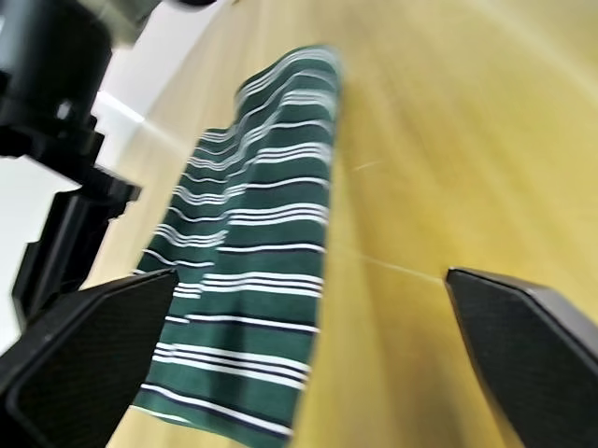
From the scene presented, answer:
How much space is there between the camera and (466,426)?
8.2cm

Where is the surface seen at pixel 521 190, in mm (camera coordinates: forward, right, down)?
(101, 78, -19)

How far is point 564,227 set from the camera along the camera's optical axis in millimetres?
89

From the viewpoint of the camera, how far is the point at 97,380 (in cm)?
5.9

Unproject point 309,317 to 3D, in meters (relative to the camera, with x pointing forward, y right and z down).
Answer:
(0.122, 0.003, 0.032)

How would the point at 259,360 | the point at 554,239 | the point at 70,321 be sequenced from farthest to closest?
the point at 259,360
the point at 554,239
the point at 70,321

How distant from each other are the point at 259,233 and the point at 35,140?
0.348 ft

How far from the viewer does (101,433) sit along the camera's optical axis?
0.060m

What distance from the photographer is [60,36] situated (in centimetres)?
12.1

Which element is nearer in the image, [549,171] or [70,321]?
[70,321]

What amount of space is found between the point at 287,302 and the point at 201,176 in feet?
0.615

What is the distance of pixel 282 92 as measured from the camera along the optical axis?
0.192 meters

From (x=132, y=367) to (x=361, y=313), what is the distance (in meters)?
0.081

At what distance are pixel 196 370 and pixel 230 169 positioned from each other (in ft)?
0.511

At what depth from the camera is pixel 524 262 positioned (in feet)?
0.300

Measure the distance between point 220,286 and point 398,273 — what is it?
9.2 centimetres

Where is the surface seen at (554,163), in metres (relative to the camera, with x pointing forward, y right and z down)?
(0.098, 0.087, -0.028)

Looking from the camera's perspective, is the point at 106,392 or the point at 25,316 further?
the point at 25,316

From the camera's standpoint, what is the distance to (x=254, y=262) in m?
0.145

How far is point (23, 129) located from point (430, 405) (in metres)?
0.191

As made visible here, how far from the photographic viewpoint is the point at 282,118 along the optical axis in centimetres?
17.4

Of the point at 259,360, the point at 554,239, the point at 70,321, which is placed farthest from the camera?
the point at 259,360
